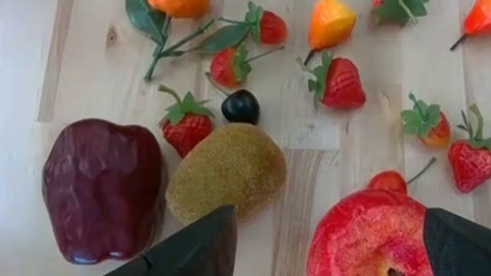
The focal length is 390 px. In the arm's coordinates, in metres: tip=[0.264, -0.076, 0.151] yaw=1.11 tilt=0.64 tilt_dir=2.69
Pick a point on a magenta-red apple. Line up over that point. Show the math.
Magenta-red apple: pixel (373, 262)
Spot straight below the gripper: (318, 245)
Offset right in the picture ≈ 0.025 m
Offset up in the picture ≈ -0.009 m
Picture right, in the arm's axes = (cos(yaw), sin(yaw)) = (cos(1.11), sin(1.11)) = (0.445, 0.896)
Picture up, in the arm's axes = (-sin(yaw), cos(yaw)) = (-0.896, 0.445)
Move = offset right × picture right + offset up × picture up = 0.025 × (0.445, 0.896) + (-0.009) × (-0.896, 0.445) = (0.019, 0.018) m
Target = tip + move = (0.264, -0.076) + (0.019, 0.018) = (0.283, -0.058) m
Distance to move = √(0.019² + 0.018²) = 0.026 m
Lined up to begin with (within 0.02 m)? 0.026 ≥ 0.02, so no
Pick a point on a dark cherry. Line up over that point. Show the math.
Dark cherry: pixel (241, 106)
Spot straight below the gripper: (318, 245)
Offset right in the picture ≈ -0.046 m
Offset up in the picture ≈ 0.091 m
Picture right, in the arm's axes = (cos(yaw), sin(yaw)) = (cos(1.11), sin(1.11)) = (0.445, 0.896)
Picture up, in the arm's axes = (-sin(yaw), cos(yaw)) = (-0.896, 0.445)
Move = offset right × picture right + offset up × picture up = -0.046 × (0.445, 0.896) + 0.091 × (-0.896, 0.445) = (-0.102, -0.001) m
Target = tip + move = (0.264, -0.076) + (-0.102, -0.001) = (0.162, -0.077) m
Distance to move = √((-0.102)² + (-0.001)²) = 0.102 m
Lined up to begin with (within 0.02 m)? 0.102 ≥ 0.02, so no
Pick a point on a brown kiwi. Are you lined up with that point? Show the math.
Brown kiwi: pixel (227, 169)
Spot straight below the gripper: (318, 245)
Offset right in the picture ≈ -0.048 m
Offset up in the picture ≈ 0.041 m
Picture right, in the arm's axes = (cos(yaw), sin(yaw)) = (cos(1.11), sin(1.11)) = (0.445, 0.896)
Picture up, in the arm's axes = (-sin(yaw), cos(yaw)) = (-0.896, 0.445)
Move = offset right × picture right + offset up × picture up = -0.048 × (0.445, 0.896) + 0.041 × (-0.896, 0.445) = (-0.058, -0.025) m
Target = tip + move = (0.264, -0.076) + (-0.058, -0.025) = (0.206, -0.101) m
Distance to move = √((-0.058)² + (-0.025)²) = 0.063 m
Lined up (within 0.02 m)? 0.063 ≥ 0.02, so no
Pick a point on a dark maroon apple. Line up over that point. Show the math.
Dark maroon apple: pixel (102, 189)
Spot straight below the gripper: (318, 245)
Offset right in the picture ≈ -0.115 m
Offset up in the picture ≈ 0.030 m
Picture right, in the arm's axes = (cos(yaw), sin(yaw)) = (cos(1.11), sin(1.11)) = (0.445, 0.896)
Picture up, in the arm's axes = (-sin(yaw), cos(yaw)) = (-0.896, 0.445)
Move = offset right × picture right + offset up × picture up = -0.115 × (0.445, 0.896) + 0.030 × (-0.896, 0.445) = (-0.078, -0.090) m
Target = tip + move = (0.264, -0.076) + (-0.078, -0.090) = (0.186, -0.166) m
Distance to move = √((-0.078)² + (-0.090)²) = 0.119 m
Lined up to begin with (within 0.02 m)? 0.119 ≥ 0.02, so no
